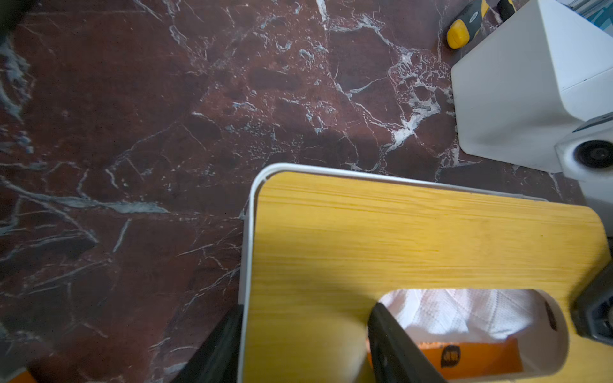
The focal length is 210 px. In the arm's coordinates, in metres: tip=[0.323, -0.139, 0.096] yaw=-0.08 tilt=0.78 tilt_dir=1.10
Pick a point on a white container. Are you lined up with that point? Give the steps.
White container: pixel (533, 80)
Spot straight below the gripper: (306, 312)
Offset right in the image: about 0.228 m
Offset up in the image: about 0.170 m
Image right, in the arm's axes = (cos(yaw), sin(yaw)) = (cos(-0.08), sin(-0.08)) = (0.997, -0.080)
Image up, in the arm's axes = (-sin(yaw), cos(yaw)) = (0.080, 0.997)
Move = offset right * image right + offset up * image up = 0.228 * (0.997, -0.080) + 0.170 * (0.080, 0.997) = (0.241, 0.151) m
New position = tip + move = (0.323, -0.139) + (0.241, 0.151) = (0.564, 0.012) m
Length of the move = sqrt(0.241^2 + 0.151^2) = 0.284 m
Lined up (within 0.02 m)? 0.284 >= 0.02, so no
